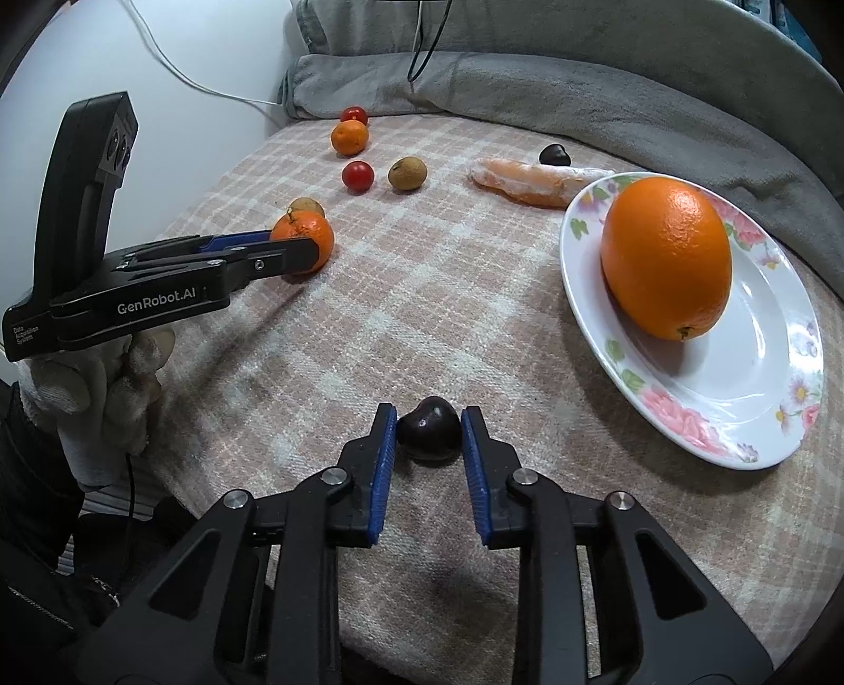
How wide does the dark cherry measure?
2.3 cm
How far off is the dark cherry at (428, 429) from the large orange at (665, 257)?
10.8 cm
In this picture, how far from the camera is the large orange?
9.2 cm
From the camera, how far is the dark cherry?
11.1 cm
